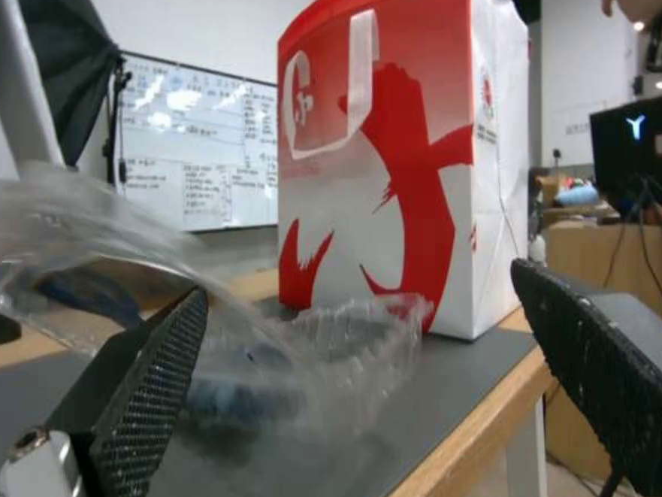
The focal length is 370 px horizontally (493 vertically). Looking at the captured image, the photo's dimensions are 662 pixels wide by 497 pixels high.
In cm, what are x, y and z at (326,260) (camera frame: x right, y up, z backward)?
(-0.6, -1.1, -46.6)

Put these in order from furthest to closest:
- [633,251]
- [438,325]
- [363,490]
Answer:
[633,251] > [438,325] > [363,490]

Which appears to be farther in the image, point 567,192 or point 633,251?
point 567,192

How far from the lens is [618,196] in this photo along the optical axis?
1.47m

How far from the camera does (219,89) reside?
275.3 centimetres

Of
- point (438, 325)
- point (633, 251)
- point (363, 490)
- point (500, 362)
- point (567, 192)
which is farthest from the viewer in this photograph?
point (567, 192)

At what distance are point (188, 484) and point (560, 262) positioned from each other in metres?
1.64

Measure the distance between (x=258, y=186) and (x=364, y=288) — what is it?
2723 mm

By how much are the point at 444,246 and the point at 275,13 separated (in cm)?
319.4

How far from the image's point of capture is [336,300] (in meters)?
0.47

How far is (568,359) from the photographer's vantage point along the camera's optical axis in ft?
0.31

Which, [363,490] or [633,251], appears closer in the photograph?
[363,490]

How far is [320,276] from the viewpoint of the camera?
1.578 feet

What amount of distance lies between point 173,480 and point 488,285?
0.31 meters

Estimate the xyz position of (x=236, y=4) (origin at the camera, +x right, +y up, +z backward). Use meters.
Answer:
(-0.753, 1.454, -2.894)

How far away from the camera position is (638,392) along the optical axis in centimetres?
7.2

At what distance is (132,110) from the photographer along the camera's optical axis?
90.54 inches

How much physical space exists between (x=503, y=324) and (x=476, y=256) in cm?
8.0

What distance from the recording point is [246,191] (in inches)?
116.74

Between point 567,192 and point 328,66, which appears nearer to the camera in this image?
point 328,66

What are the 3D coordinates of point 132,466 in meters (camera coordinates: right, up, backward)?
(-0.041, -0.034, -0.075)

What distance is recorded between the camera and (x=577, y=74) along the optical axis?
4336 millimetres

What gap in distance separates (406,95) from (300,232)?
0.645ft
